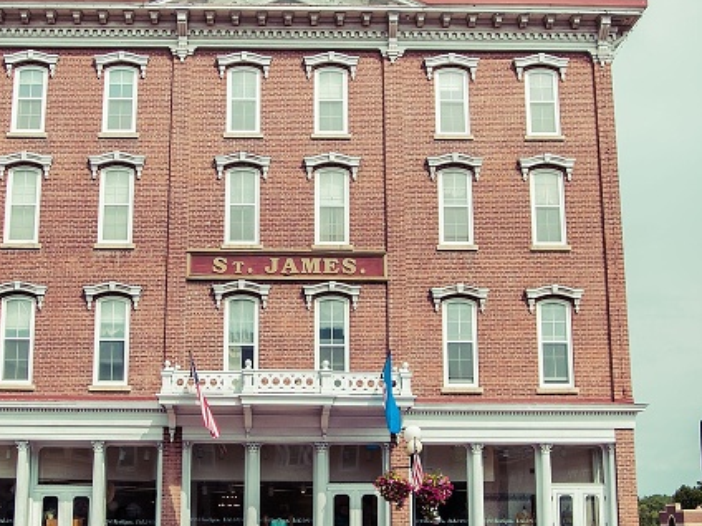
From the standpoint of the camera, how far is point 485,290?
1188 inches

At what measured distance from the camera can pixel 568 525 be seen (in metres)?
29.6

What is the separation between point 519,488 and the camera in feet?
97.8

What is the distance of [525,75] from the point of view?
3171 centimetres

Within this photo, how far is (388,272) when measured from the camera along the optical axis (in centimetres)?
2998

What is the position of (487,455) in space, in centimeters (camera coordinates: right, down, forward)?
(356, 504, 2978)

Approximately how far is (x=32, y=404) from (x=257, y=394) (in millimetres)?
5915

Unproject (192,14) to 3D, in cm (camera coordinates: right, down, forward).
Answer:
(-430, -678, 3066)

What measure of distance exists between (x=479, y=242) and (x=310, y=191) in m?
4.73

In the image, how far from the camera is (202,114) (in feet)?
101

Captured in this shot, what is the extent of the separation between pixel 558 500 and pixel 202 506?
30.3 ft

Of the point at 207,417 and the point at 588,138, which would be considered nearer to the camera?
the point at 207,417

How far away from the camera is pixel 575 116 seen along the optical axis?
104 ft

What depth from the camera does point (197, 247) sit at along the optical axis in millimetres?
29869

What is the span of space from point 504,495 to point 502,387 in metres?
2.81

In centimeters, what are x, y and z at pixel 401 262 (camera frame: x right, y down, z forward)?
(133, -2, 3013)

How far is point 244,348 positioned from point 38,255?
6.03 m

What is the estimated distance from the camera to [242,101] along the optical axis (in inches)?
1223

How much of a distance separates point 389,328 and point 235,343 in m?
4.05
